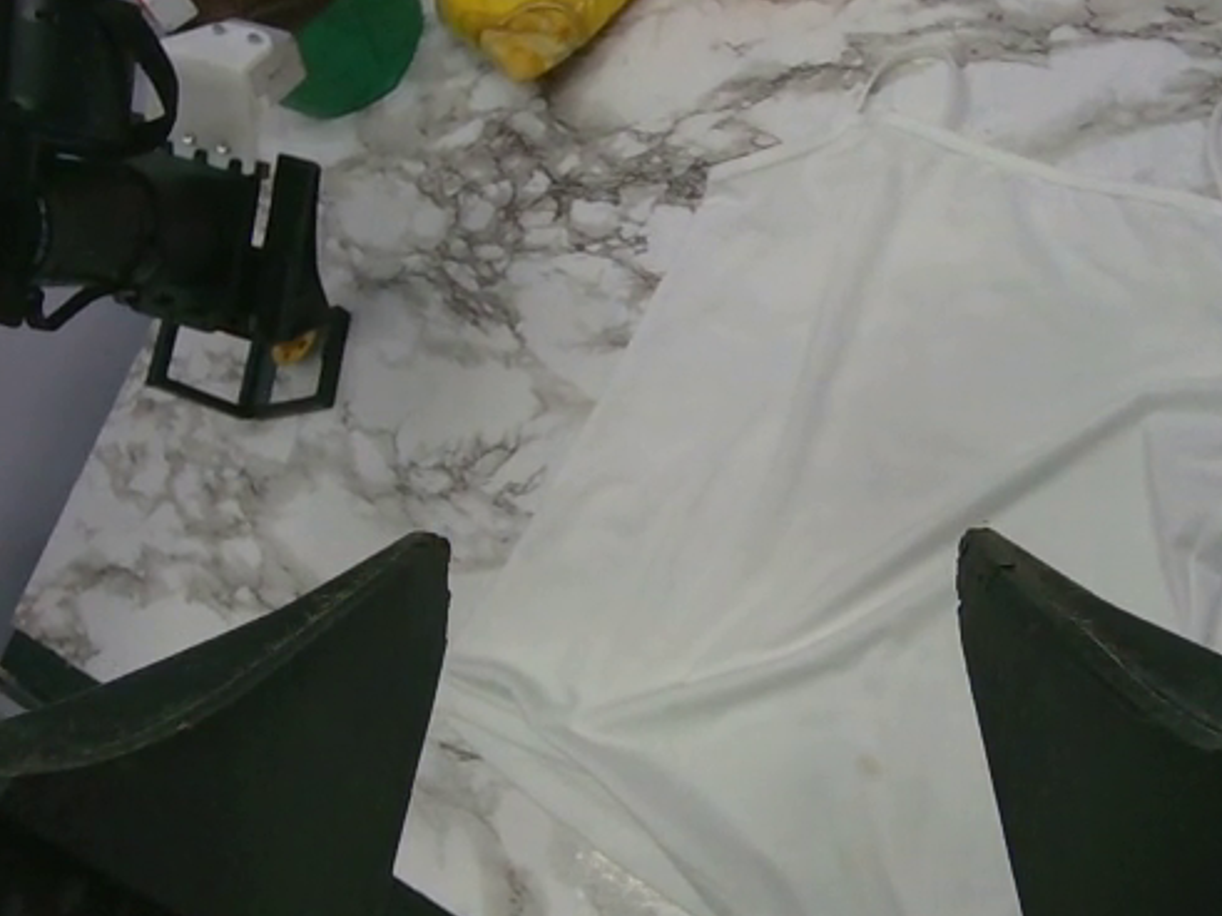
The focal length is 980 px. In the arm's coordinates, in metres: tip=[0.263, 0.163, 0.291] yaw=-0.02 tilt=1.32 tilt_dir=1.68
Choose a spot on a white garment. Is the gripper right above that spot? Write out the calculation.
White garment: pixel (917, 334)
Going straight down, the gripper lands at: (1033, 733)
Offset right in the image ≈ -0.030 m
Offset up in the image ≈ 0.178 m
Image right, in the arm's axes = (cos(yaw), sin(yaw)) = (cos(-0.02), sin(-0.02)) = (1.000, -0.020)
Image up, in the arm's axes = (-sin(yaw), cos(yaw)) = (0.020, 1.000)
Move = offset right × image right + offset up × image up = -0.030 × (1.000, -0.020) + 0.178 × (0.020, 1.000) = (-0.026, 0.179) m
Goal = tip + move = (0.263, 0.163) + (-0.026, 0.179) = (0.237, 0.342) m
Length of the move = √((-0.026)² + 0.179²) = 0.181 m
Lined up (within 0.02 m)? 0.181 ≥ 0.02, so no
